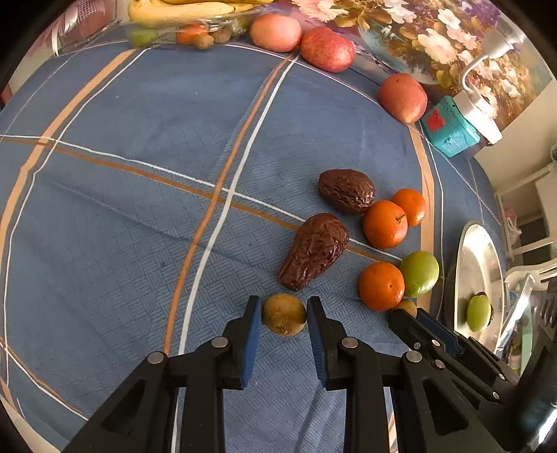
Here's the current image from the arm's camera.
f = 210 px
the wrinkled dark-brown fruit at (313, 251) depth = 0.12 m
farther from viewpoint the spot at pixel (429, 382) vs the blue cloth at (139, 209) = the blue cloth at (139, 209)
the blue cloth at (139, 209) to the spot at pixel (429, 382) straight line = 0.17 m
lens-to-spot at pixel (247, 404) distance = 0.11 m
